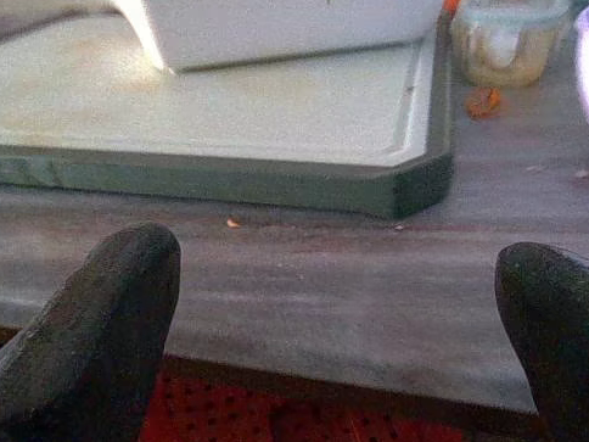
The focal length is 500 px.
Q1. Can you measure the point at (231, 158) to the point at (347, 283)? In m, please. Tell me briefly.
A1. Measured in 3D, the distance from the point at (231, 158) to the point at (347, 283) is 0.080m.

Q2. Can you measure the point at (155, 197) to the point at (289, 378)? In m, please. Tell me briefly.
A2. Measured in 3D, the distance from the point at (155, 197) to the point at (289, 378) is 0.116m.

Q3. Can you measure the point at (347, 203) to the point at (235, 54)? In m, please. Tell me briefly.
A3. Measured in 3D, the distance from the point at (347, 203) to the point at (235, 54) is 0.145m.

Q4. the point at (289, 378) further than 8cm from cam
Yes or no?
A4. yes

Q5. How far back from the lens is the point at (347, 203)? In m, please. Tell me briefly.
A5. The distance between the lens and the point at (347, 203) is 0.205m.

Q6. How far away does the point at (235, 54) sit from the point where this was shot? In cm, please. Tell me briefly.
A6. Measured from the camera, the point at (235, 54) is 30.0cm away.

